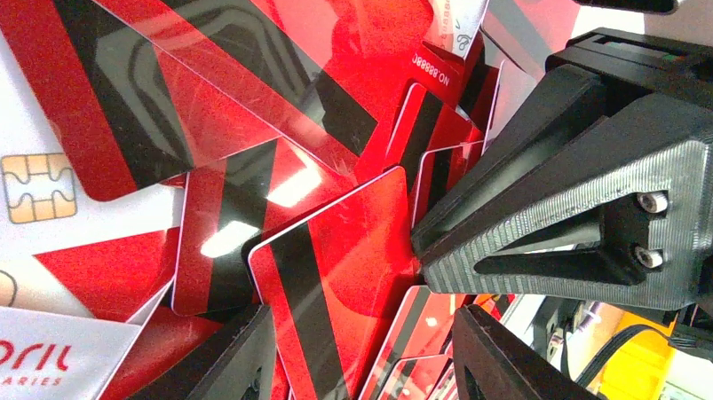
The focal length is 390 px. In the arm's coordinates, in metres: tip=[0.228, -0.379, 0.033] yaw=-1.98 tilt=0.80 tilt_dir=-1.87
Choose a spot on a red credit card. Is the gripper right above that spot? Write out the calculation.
Red credit card: at (334, 267)
Going straight down, the gripper lands at: (322, 296)
Offset right in the image ≈ 0.004 m
Offset up in the image ≈ 0.007 m
Image right, in the arm's axes = (cos(yaw), sin(yaw)) = (cos(-1.98), sin(-1.98)) = (-0.398, -0.917)
Image up, in the arm's axes = (-sin(yaw), cos(yaw)) = (0.917, -0.398)
Move = offset right · image right + offset up · image up = 0.004 · (-0.398, -0.917) + 0.007 · (0.917, -0.398) = (0.005, -0.006) m
Target = tip + move = (0.228, -0.379) + (0.005, -0.006) = (0.233, -0.385) m
Distance to move = √(0.005² + (-0.006)²) = 0.008 m
Lined up (within 0.02 m)? 0.008 < 0.02, so yes
